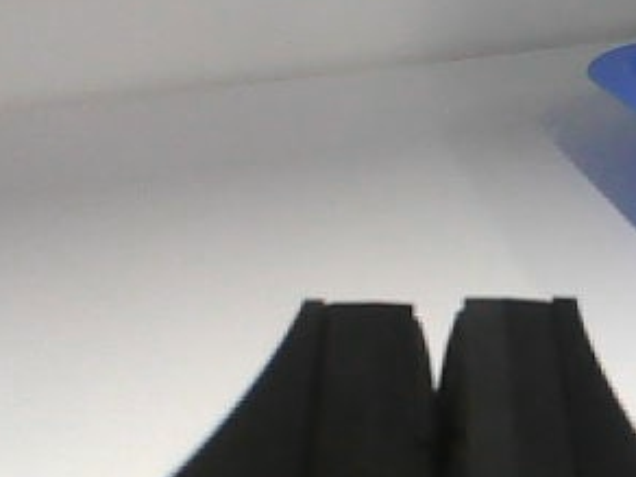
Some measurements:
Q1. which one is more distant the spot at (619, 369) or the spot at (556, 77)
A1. the spot at (556, 77)

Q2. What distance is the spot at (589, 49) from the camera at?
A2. approximately 48.7 cm

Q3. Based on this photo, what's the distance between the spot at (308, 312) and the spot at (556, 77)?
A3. approximately 35.9 cm

